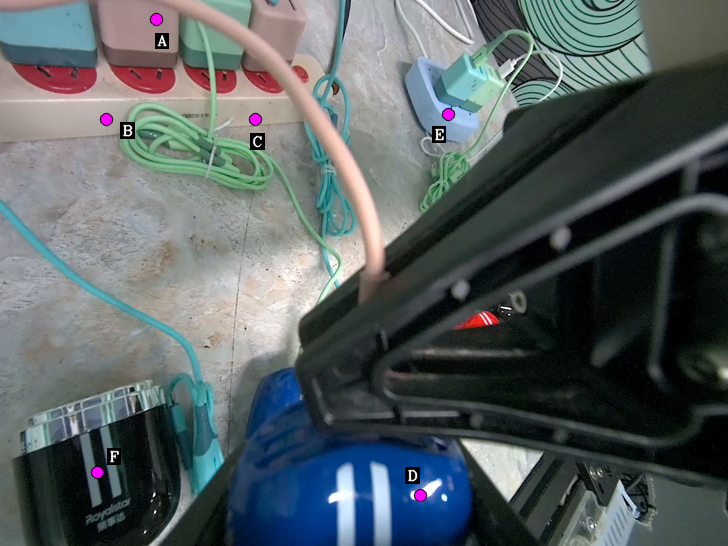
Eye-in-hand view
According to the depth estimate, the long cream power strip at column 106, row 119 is 18 centimetres from the camera.
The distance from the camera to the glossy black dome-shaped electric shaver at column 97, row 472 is 12 centimetres.
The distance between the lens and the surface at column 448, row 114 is 36 centimetres.
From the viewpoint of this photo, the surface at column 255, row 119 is 25 centimetres away.
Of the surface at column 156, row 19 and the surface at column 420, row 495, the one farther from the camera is the surface at column 156, row 19.
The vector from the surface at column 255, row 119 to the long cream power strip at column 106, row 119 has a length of 10 centimetres.
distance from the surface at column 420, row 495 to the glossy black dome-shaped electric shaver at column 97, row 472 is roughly 14 centimetres
